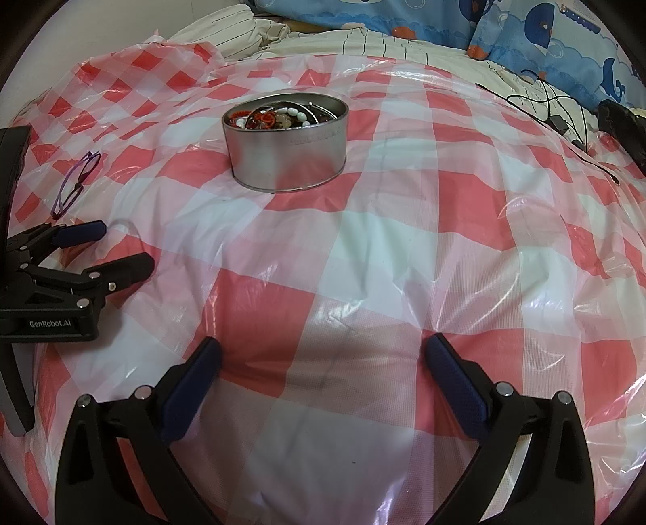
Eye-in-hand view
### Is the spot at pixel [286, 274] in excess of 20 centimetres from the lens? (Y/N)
N

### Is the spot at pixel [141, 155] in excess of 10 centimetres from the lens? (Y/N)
Y

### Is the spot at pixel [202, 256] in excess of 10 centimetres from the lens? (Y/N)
Y

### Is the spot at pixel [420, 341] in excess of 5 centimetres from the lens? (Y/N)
Y

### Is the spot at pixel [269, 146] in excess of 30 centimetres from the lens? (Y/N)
N

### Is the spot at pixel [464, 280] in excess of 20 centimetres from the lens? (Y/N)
N

